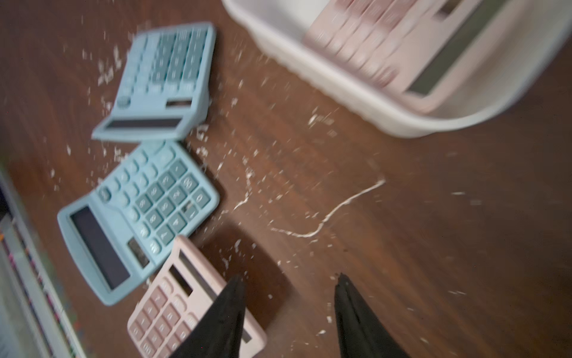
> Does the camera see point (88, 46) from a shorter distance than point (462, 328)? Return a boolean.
False
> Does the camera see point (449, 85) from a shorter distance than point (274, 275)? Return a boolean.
True
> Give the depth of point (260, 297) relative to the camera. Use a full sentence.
In this image, the depth of point (260, 297) is roughly 20.7 cm.
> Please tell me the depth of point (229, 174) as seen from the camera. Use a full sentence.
The distance from the camera to point (229, 174) comes out to 22.8 cm.
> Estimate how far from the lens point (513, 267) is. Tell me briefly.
The distance between the lens and point (513, 267) is 16.5 cm.
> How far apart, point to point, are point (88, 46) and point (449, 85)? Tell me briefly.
As the crow flies, point (88, 46) to point (449, 85) is 45.6 cm.
